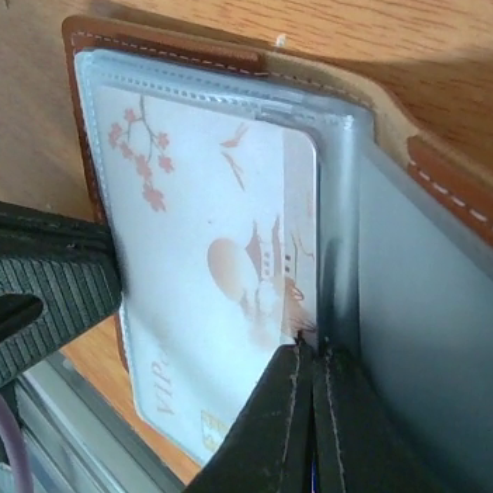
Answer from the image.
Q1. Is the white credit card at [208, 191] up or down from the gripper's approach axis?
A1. Up.

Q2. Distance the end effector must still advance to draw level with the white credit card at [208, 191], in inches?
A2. Approx. 0.5in.

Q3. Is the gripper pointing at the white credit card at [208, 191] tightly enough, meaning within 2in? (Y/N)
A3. Y.

